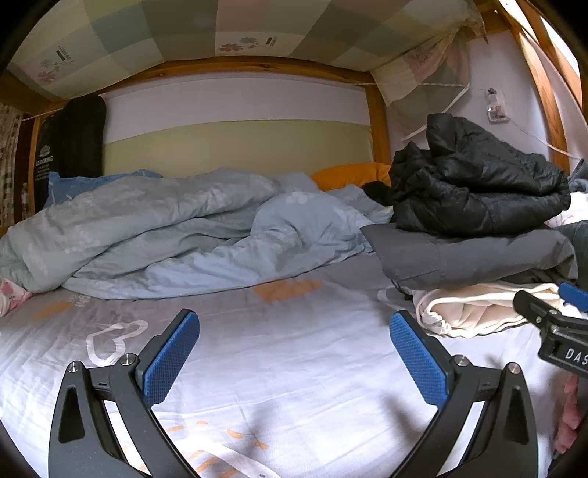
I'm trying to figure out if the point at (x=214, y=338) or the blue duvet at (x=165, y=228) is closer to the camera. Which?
The point at (x=214, y=338).
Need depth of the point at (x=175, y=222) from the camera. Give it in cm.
55.0 cm.
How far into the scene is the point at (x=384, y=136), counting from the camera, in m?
1.112 m.
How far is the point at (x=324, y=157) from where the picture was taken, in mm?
1080 mm.
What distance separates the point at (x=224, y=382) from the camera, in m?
0.201 m.
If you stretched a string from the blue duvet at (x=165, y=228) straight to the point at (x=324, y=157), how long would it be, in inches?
33.2 in.
